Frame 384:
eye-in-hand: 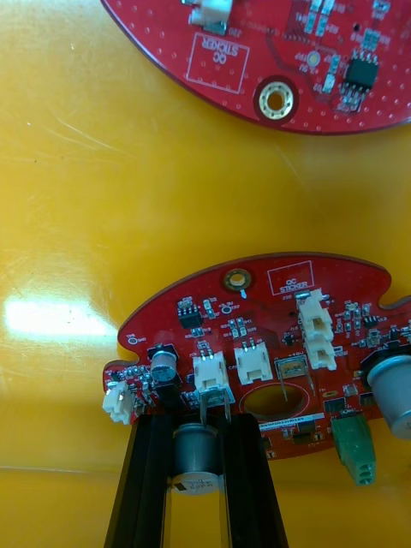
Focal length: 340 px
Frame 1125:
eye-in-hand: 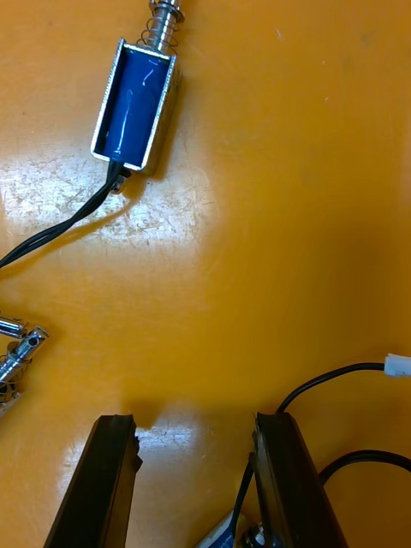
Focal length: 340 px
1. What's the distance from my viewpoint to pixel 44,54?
around 9.7 centimeters
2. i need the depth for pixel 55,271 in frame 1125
around 10.5 centimeters
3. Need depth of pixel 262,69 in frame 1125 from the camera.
around 9.5 centimeters
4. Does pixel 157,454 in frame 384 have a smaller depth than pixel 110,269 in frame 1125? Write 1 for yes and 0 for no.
1
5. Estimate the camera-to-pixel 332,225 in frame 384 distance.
around 8.5 centimeters
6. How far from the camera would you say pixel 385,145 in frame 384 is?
around 7.6 centimeters
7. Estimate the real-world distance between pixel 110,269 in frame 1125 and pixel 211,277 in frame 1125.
around 3.2 centimeters
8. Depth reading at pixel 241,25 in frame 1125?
around 9.3 centimeters
